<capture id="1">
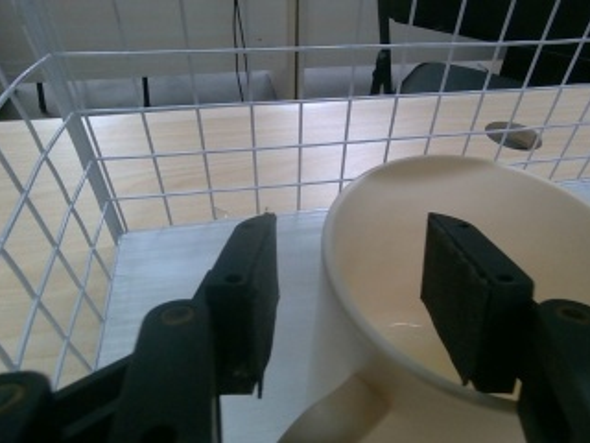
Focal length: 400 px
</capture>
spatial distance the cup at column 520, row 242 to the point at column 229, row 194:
17.9 cm.
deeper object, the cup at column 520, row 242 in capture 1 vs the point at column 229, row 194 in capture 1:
The point at column 229, row 194 in capture 1.
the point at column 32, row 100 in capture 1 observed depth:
185.1 cm.
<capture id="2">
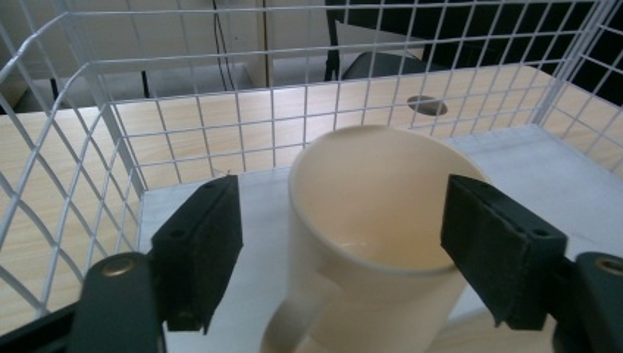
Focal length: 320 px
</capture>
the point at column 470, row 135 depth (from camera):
32.8 cm.
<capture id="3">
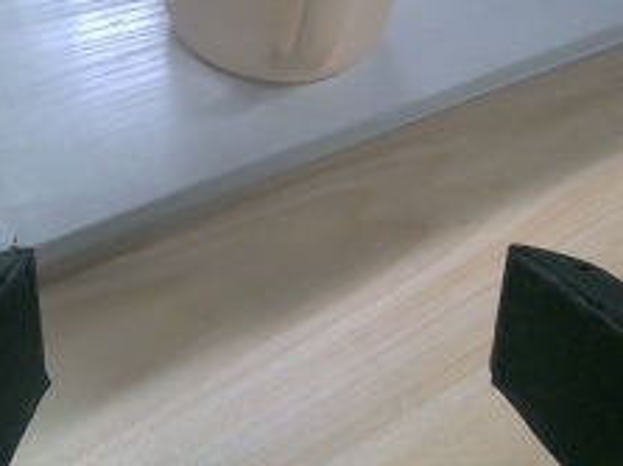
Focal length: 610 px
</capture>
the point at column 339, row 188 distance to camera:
21.9 cm.
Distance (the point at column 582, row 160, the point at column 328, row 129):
10.6 cm.
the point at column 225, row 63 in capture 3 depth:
21.4 cm.
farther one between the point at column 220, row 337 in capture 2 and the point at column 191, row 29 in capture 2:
The point at column 191, row 29 in capture 2.
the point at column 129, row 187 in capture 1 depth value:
27.9 cm.
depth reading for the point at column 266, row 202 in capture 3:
20.9 cm.
